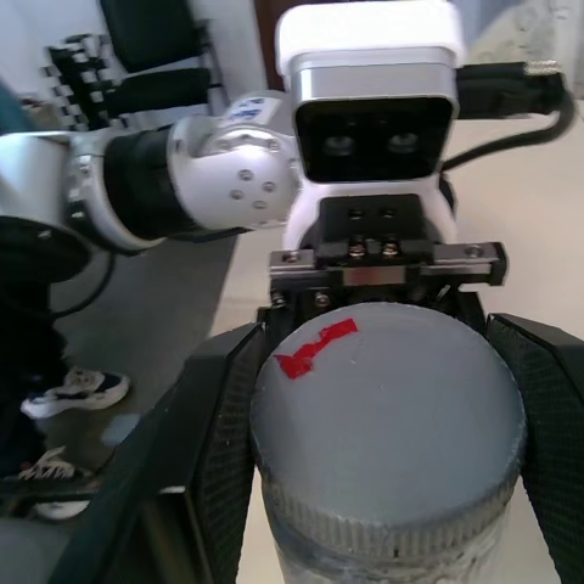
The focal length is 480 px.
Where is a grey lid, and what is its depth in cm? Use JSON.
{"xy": [391, 444], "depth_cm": 7.5}
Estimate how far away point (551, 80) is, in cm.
13.6
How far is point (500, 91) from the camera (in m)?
0.14
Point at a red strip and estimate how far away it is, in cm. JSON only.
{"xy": [298, 364], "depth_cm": 8.8}
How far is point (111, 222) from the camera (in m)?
0.25
